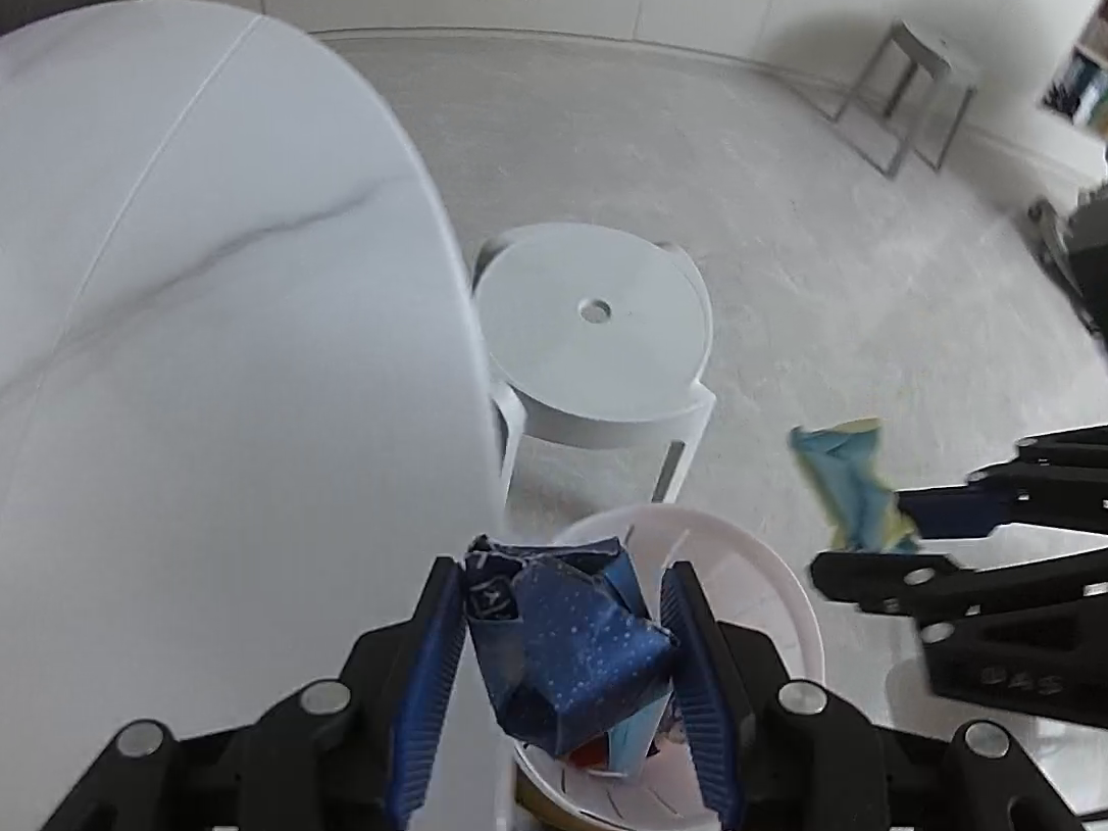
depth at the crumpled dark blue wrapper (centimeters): 10.0
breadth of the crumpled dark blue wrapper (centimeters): 3.4
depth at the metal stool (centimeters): 121.6
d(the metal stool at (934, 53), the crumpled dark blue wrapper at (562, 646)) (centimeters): 181.9
